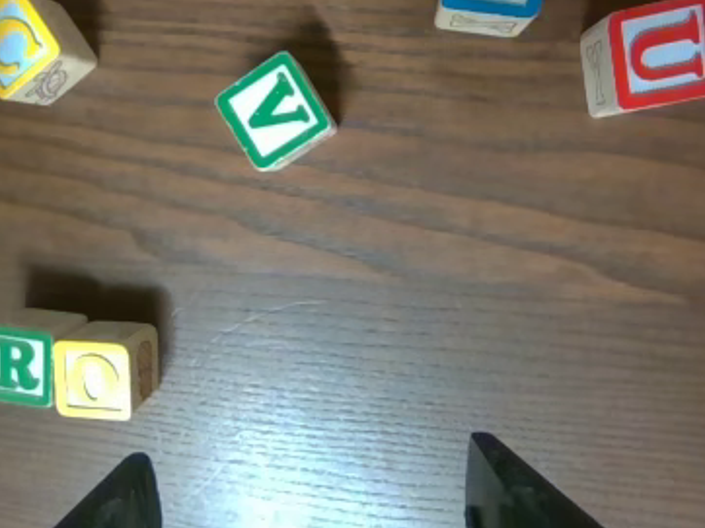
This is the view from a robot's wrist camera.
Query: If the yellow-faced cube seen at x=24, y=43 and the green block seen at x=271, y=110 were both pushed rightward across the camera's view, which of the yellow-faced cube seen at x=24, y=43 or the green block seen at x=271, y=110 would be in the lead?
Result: the green block
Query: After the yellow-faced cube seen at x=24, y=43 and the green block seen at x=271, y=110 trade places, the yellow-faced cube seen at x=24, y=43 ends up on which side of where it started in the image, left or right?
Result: right
